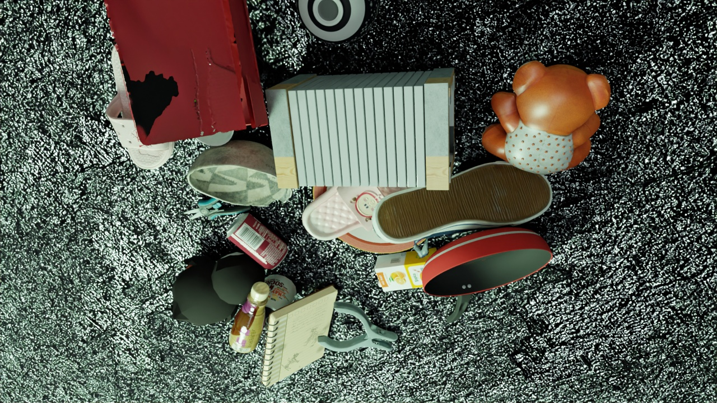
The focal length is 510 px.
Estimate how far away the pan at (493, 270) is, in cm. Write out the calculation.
Opposite edges: (428, 294), (533, 231)
Physical span ≈ 21.4 cm
Span in the image = √((533 - 428)² + (294 - 231)²) = 122 px
Distance = focal length · physical span / span in the image = 510 · 21.4 / 122 = 89.5 cm
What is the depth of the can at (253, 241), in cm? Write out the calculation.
Opposite edges: (233, 221), (281, 261)
Physical span ≈ 12.1 cm
Span in the image = √((281 - 233)² + (261 - 221)²) = 62 px
Distance = focal length · physical span / span in the image = 510 · 12.1 / 62 = 99.5 cm
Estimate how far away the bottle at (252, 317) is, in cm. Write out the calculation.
Opposite edges: (262, 281), (240, 352)
Physical span ≈ 14.3 cm
Span in the image = √((262 - 240)² + (352 - 281)²) = 74 px
Distance = focal length · physical span / span in the image = 510 · 14.3 / 74 = 98.6 cm
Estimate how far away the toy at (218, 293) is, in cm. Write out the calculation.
Opposite edges: (175, 280), (264, 280)
Physical span ≈ 17.9 cm
Span in the image = 264 - 175 = 89 px
Distance = focal length · physical span / span in the image = 510 · 17.9 / 89 = 102.6 cm
